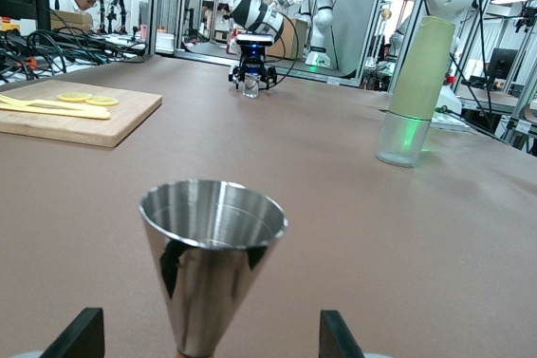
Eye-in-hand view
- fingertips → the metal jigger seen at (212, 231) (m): 0.049
